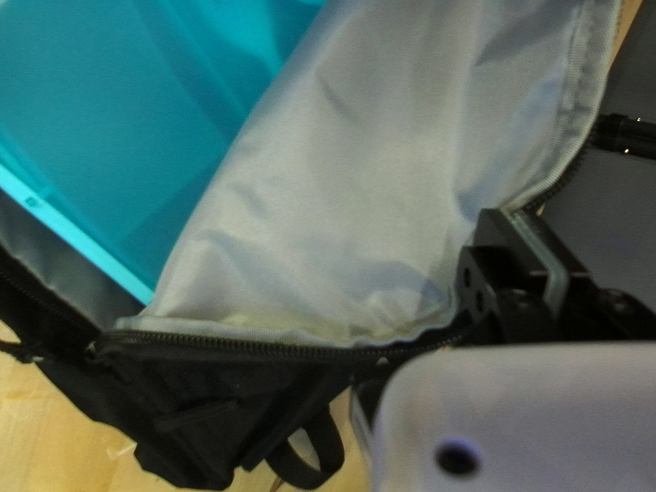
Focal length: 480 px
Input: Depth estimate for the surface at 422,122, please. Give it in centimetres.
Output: About 17.2 centimetres
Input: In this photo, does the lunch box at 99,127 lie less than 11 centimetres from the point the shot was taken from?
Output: No
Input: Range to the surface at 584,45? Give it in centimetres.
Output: About 16.0 centimetres
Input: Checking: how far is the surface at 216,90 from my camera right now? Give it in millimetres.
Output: About 201 millimetres
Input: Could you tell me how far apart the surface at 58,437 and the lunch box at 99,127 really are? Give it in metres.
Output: About 0.241 metres
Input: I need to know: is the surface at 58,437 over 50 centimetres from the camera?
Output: No
